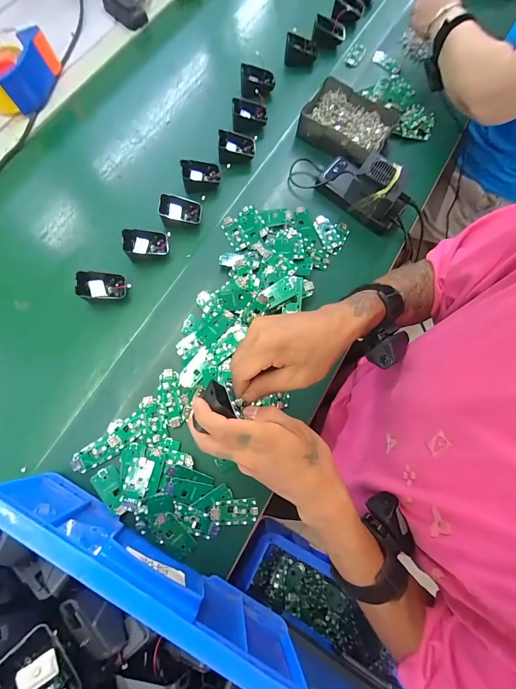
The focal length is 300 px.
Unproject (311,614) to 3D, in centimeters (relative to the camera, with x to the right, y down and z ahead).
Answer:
(11.1, 56.7, 61.8)

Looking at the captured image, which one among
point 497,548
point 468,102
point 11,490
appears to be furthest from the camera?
point 468,102

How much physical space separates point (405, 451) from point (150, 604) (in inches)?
11.14

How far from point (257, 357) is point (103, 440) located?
29.3 centimetres

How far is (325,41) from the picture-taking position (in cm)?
65.1

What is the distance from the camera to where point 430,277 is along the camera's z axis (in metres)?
0.376

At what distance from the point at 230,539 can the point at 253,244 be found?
44.6 cm

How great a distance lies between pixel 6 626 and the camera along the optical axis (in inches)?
10.36

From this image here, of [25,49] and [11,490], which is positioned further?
[25,49]

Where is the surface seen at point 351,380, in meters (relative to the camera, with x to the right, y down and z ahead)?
(0.154, 0.061, 0.507)

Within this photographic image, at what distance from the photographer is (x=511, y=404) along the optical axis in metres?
0.222

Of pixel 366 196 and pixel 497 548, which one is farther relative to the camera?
pixel 366 196

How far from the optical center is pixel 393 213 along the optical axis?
0.546 metres

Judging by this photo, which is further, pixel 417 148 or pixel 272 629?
pixel 417 148

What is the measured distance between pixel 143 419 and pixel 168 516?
133mm

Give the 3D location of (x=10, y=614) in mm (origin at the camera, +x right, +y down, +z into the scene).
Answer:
(-236, 257, 271)

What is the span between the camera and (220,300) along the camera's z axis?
1.544 feet

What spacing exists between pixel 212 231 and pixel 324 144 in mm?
275

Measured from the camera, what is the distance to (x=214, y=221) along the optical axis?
0.536 metres

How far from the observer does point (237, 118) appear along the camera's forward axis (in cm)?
56.8

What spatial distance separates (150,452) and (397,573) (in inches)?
12.49

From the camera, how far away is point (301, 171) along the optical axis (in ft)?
1.914

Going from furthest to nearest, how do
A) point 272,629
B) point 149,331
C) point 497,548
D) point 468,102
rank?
point 468,102 > point 149,331 > point 272,629 > point 497,548
